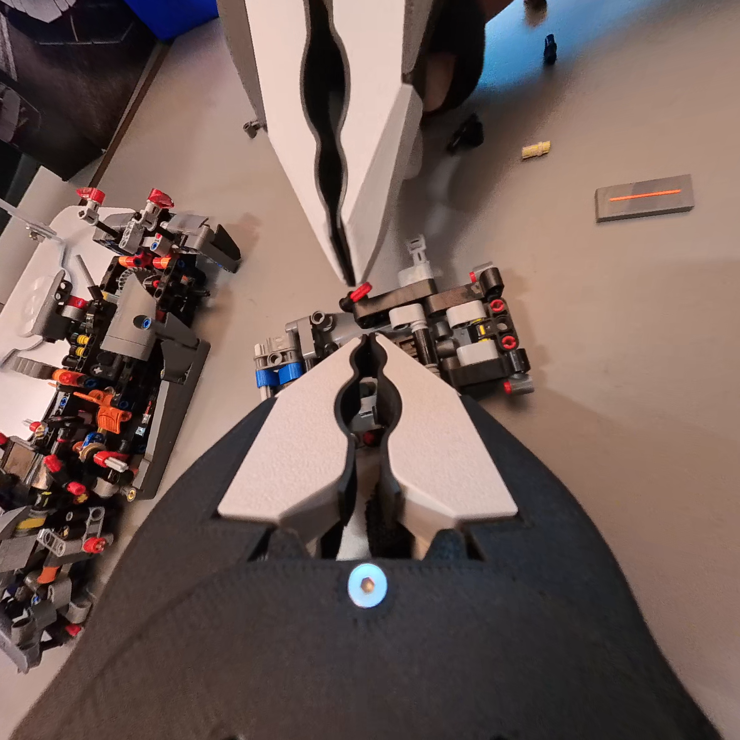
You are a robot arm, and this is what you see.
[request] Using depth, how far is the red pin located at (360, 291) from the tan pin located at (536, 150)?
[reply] Around 11.5 centimetres, point to point.
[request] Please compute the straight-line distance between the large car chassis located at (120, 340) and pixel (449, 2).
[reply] 20.4 centimetres
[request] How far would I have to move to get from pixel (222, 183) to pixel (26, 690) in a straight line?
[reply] Roughly 36.1 centimetres in a straight line.
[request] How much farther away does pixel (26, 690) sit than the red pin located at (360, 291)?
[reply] The gap is 4.3 centimetres.
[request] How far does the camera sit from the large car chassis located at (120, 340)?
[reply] The camera is 16.9 centimetres from the large car chassis located at (120, 340).
